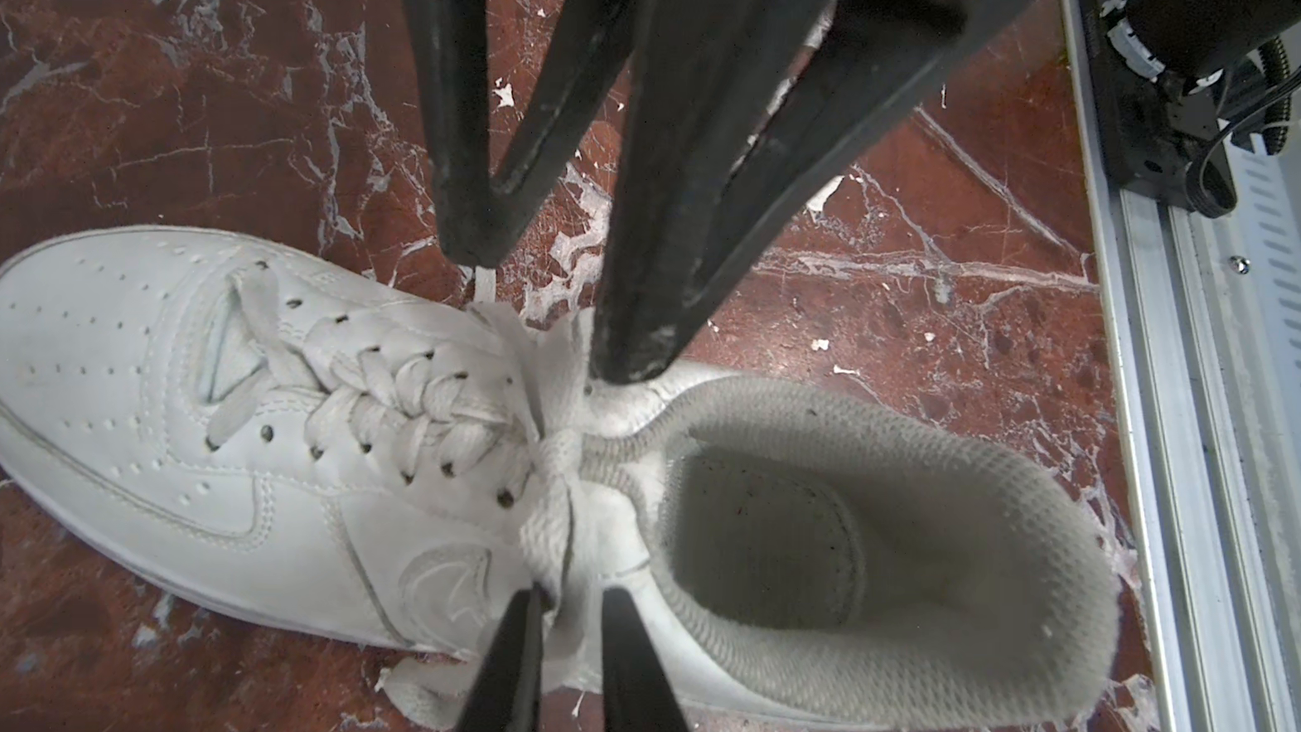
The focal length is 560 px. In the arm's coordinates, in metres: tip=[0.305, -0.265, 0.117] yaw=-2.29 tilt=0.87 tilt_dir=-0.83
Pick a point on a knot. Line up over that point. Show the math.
Knot: pixel (560, 452)
Spot straight below the gripper: (562, 619)
Gap right in the picture ≈ -0.002 m
Gap up in the picture ≈ 0.026 m
Picture right, in the arm's axes = (cos(yaw), sin(yaw)) = (cos(-2.29), sin(-2.29)) = (-0.659, -0.752)
Picture up, in the arm's axes = (-sin(yaw), cos(yaw)) = (0.752, -0.659)
Move = gap right × picture right + gap up × picture up = -0.002 × (-0.659, -0.752) + 0.026 × (0.752, -0.659) = (0.021, -0.016) m
New position = tip + move = (0.305, -0.265) + (0.021, -0.016) = (0.326, -0.281) m
Distance to move = √(0.021² + (-0.016)²) = 0.026 m
Lined up before moving (within 0.02 m)? 0.026 ≥ 0.02, so no
